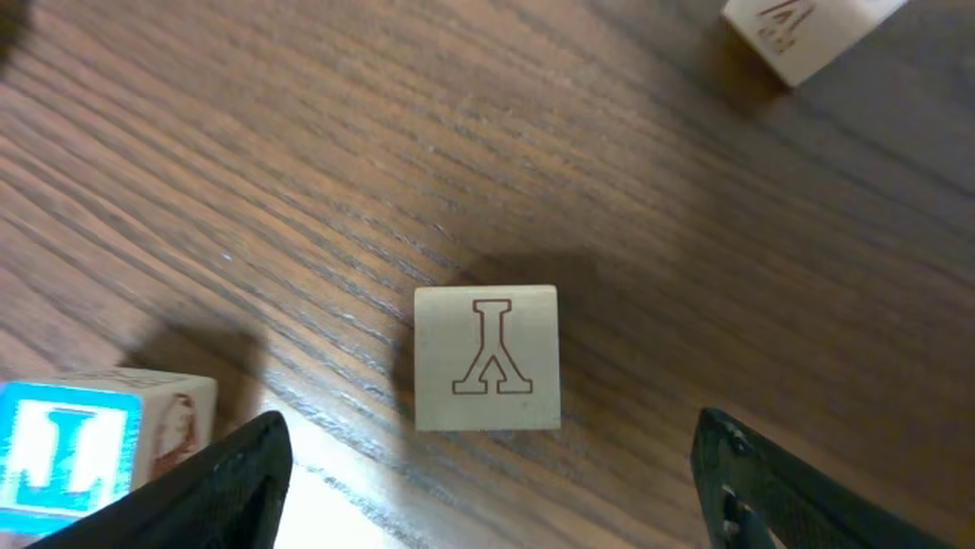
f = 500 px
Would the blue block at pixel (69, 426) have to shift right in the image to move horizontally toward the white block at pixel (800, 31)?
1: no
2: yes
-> 2
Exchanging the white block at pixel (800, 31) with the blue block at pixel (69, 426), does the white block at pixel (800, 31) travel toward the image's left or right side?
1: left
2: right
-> 1
